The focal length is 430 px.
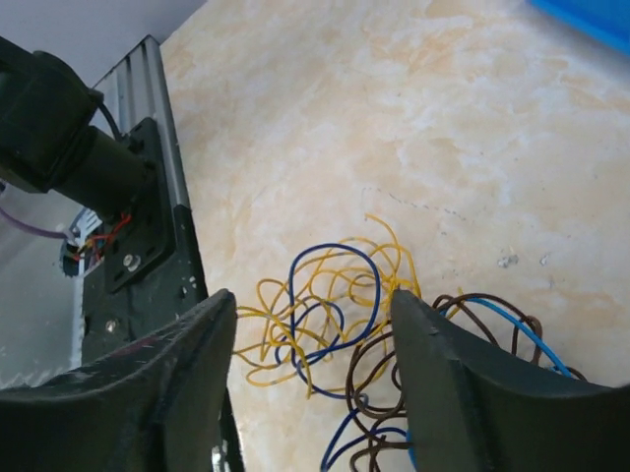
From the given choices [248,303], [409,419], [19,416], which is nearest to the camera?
[19,416]

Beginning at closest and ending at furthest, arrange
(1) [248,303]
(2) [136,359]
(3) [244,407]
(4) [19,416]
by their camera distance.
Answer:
(4) [19,416] < (2) [136,359] < (3) [244,407] < (1) [248,303]

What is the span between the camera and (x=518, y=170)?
8.15 inches

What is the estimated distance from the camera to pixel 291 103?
1.108 feet

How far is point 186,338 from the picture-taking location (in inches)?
3.83

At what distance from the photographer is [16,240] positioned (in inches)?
19.91

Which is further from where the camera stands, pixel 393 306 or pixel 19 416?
pixel 393 306

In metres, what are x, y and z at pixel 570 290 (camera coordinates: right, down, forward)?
(0.105, 0.022, 0.171)

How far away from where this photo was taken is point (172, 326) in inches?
4.21

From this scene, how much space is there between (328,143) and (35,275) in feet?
1.12

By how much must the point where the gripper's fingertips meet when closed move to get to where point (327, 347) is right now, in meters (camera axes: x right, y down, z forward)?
(0.006, 0.037, 0.073)

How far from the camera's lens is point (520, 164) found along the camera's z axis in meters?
0.21

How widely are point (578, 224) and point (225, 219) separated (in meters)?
0.23

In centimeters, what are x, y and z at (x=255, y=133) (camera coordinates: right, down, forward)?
(-4.8, -8.3, 34.8)

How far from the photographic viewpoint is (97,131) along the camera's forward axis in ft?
1.14

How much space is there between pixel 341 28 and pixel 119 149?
0.21 metres

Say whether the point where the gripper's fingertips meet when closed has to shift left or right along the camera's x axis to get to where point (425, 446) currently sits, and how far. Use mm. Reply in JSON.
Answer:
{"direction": "right", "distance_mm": 25}

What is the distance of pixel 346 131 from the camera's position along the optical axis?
11.37 inches

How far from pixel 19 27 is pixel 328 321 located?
0.58m

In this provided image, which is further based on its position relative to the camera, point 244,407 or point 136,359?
point 244,407

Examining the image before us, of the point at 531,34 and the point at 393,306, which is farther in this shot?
the point at 531,34

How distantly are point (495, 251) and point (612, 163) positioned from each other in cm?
6.3

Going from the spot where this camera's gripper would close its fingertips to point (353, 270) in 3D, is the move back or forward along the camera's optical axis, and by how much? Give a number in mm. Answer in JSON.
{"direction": "forward", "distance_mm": 86}

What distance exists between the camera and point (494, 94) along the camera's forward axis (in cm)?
23.5

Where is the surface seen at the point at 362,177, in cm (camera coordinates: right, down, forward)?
(3.0, -3.6, 26.2)

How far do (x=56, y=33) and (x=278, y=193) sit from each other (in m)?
0.47

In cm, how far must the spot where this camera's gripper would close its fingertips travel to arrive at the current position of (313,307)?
9.2
